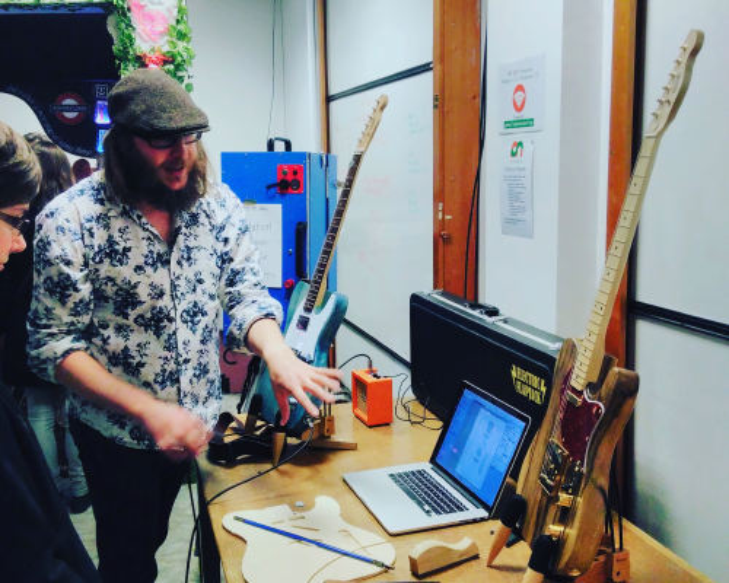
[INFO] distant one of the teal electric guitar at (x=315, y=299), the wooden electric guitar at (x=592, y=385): the teal electric guitar
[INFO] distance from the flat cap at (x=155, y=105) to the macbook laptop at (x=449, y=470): 3.3ft
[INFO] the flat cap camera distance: 7.3ft
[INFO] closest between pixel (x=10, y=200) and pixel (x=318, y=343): pixel (x=10, y=200)
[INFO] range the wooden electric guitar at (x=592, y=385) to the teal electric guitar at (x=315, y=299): 3.1ft
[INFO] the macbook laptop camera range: 7.5ft
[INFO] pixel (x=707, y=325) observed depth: 7.6ft
